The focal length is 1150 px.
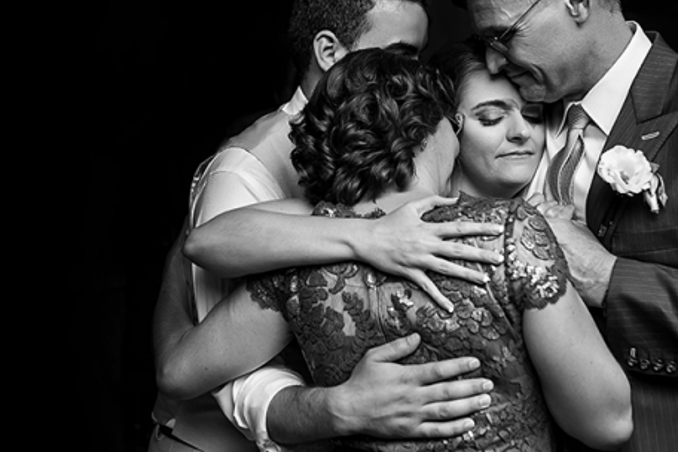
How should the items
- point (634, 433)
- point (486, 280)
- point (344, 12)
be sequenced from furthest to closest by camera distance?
point (344, 12) > point (634, 433) > point (486, 280)

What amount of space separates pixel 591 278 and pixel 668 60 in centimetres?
61

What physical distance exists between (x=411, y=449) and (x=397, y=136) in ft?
2.05

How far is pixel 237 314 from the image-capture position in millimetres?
2439

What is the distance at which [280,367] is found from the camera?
8.54 ft

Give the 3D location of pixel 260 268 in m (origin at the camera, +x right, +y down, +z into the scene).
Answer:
(-0.16, 0.09, 2.32)

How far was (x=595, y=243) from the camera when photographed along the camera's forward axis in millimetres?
2465

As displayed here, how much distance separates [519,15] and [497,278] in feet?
2.97

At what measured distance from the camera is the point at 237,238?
2.37 m

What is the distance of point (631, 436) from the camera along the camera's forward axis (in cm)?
244

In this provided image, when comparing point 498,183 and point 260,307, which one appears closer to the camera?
point 260,307

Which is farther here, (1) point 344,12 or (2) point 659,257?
(1) point 344,12

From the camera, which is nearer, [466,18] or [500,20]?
[500,20]

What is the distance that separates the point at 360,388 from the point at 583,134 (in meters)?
0.96

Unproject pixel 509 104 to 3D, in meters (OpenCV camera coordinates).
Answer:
(0.43, -0.31, 2.90)

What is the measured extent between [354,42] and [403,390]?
124cm

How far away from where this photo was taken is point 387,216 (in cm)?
224

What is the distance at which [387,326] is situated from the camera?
2.24m

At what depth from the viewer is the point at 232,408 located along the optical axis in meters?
2.56

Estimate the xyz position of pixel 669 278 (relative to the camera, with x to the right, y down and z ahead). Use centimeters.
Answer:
(69, 11, 240)

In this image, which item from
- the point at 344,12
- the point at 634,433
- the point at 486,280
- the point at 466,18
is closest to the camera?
the point at 486,280

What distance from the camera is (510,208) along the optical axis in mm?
2148

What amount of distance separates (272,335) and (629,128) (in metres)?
0.94
